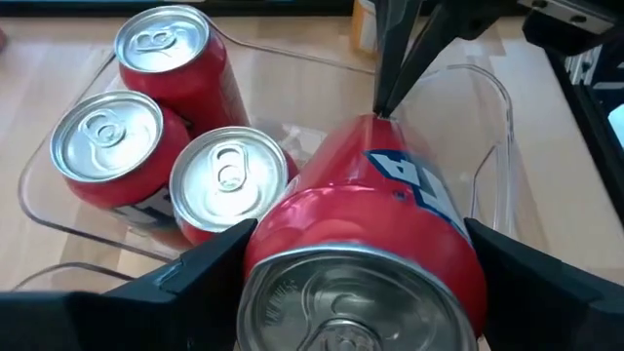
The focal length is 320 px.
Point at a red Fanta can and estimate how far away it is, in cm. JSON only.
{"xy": [120, 136], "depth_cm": 15.0}
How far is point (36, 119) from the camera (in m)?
0.309
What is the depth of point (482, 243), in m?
0.084
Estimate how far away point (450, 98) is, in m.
0.318
